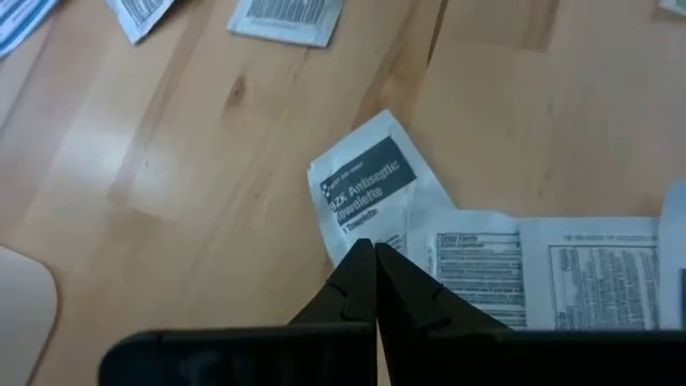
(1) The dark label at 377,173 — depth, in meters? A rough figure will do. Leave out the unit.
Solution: 0.13
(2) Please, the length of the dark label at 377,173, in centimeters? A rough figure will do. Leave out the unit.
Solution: 3
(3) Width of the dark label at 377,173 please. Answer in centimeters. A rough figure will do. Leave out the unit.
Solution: 2
